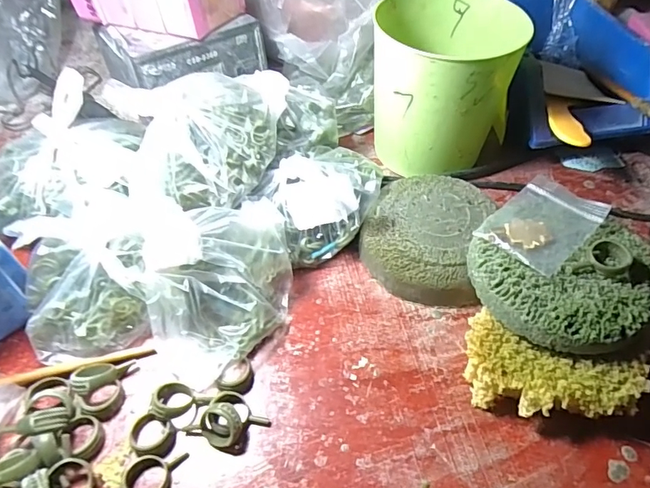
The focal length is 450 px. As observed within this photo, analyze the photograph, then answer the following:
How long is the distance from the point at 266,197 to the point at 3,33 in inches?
13.46

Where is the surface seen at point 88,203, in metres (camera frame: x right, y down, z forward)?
(-0.161, -0.027, 0.312)

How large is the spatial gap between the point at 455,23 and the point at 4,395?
422 millimetres

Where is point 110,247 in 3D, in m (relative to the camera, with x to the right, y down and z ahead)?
(-0.135, 0.002, 0.289)

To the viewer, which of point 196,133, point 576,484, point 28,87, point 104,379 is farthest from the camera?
point 28,87

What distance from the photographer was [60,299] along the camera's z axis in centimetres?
27.8

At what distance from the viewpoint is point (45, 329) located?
28.1cm

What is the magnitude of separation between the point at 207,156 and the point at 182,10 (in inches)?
5.18

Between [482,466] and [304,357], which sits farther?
[304,357]

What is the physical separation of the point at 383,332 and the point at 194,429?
130 millimetres

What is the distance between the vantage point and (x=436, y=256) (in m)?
0.299

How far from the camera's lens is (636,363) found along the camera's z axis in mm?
246

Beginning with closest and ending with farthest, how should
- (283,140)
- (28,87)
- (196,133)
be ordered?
(196,133)
(283,140)
(28,87)

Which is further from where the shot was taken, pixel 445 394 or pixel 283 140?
pixel 283 140

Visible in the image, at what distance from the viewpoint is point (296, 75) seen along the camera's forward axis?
0.455 meters

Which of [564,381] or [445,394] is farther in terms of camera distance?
[445,394]

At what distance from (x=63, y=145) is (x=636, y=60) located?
47.8cm

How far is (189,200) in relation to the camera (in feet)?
0.989

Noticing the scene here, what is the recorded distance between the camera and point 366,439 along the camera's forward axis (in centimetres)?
25.9

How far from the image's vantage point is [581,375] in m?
0.245

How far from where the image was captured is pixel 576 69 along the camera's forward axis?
1.485 ft

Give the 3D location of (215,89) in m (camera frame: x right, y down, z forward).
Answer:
(-0.076, -0.108, 0.318)

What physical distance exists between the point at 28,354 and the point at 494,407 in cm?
29.2
